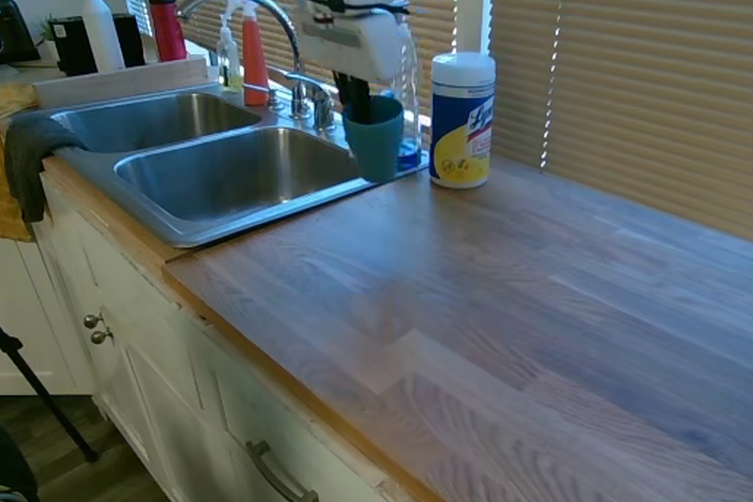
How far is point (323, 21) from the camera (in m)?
0.682
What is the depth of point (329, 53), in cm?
72.9
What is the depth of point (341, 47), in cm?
70.0
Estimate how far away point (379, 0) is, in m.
0.631
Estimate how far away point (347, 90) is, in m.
0.753
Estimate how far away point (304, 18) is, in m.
0.738
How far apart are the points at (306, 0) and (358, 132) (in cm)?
17.7
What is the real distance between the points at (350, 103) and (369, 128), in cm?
4.2
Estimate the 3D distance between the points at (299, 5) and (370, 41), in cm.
16.5
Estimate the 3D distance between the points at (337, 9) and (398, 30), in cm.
7.1
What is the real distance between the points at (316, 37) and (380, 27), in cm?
13.6
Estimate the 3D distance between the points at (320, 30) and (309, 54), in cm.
5.6
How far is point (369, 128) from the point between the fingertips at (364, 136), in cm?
1.8
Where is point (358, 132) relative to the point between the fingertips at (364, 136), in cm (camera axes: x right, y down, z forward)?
-0.6, -0.2, -1.8
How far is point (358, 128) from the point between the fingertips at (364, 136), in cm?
2.5
